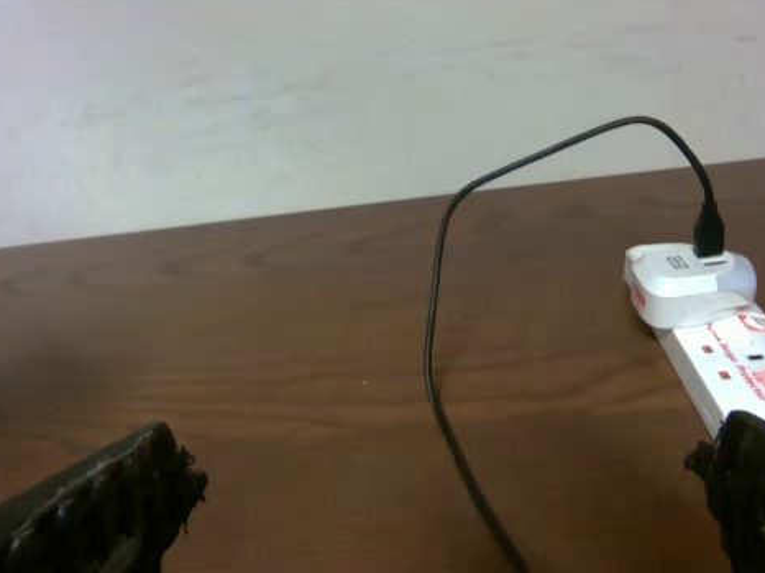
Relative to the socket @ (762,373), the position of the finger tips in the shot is lower.
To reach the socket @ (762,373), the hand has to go right.
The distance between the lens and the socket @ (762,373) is 291 mm.
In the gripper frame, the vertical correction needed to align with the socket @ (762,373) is 99 mm down.
